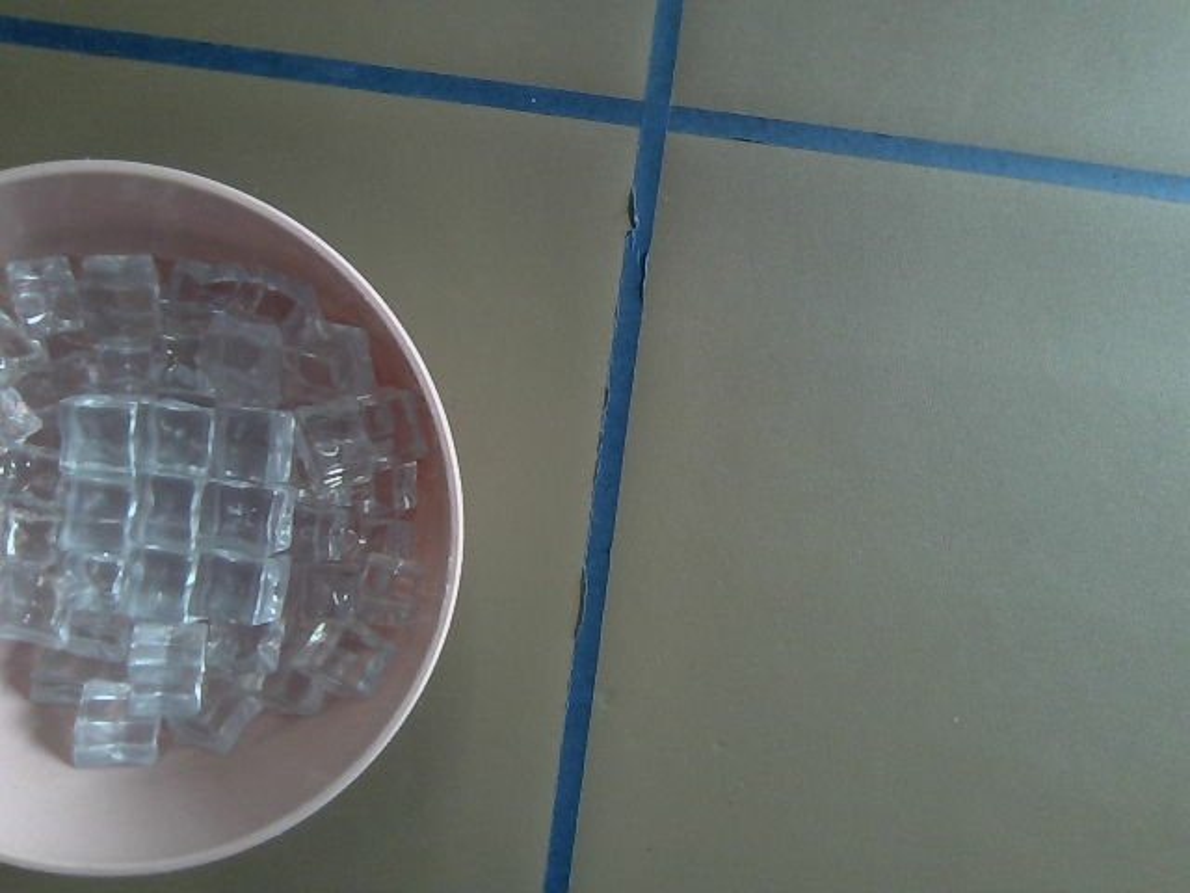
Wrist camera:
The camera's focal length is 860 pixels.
**Relative to the camera, what is the 3D location of the ice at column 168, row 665? Give three values in centimetres along the axes x right, y down, z forward.**
-14.3, 7.4, 28.6

